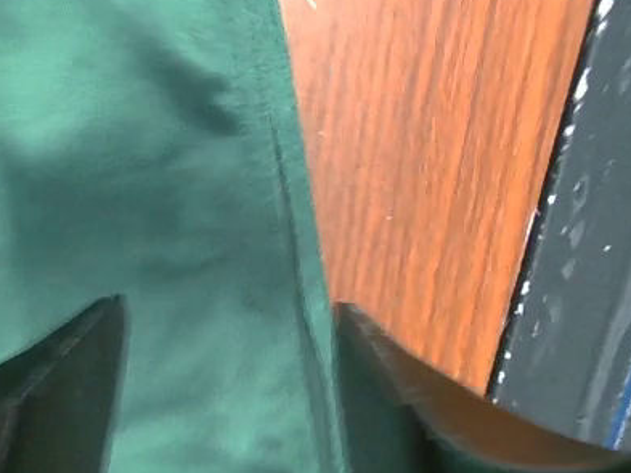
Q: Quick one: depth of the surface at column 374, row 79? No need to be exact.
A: 0.17 m
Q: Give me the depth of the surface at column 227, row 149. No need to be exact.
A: 0.16 m
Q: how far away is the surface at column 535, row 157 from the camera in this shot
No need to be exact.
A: 0.20 m
